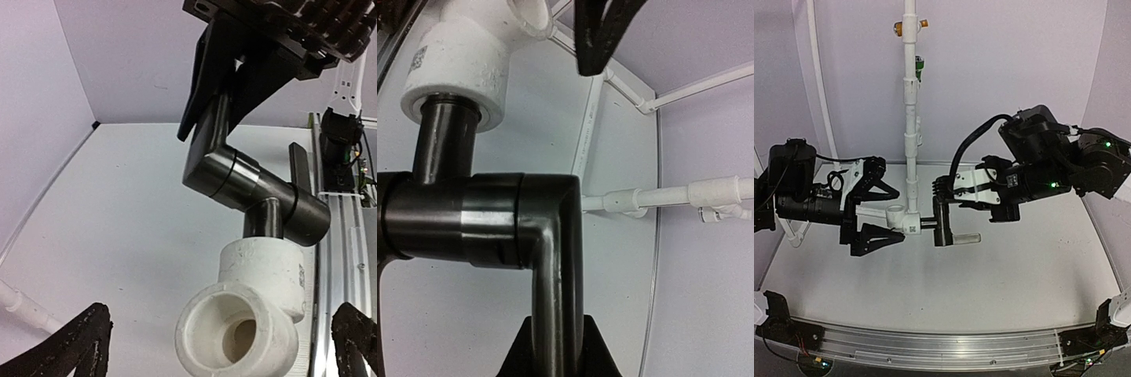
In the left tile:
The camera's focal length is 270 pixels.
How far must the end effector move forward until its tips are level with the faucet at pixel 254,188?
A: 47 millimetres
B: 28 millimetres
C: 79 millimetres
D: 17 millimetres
A

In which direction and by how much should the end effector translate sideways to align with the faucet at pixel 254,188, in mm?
14 millimetres right

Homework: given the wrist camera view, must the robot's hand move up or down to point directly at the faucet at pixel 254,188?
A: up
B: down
A

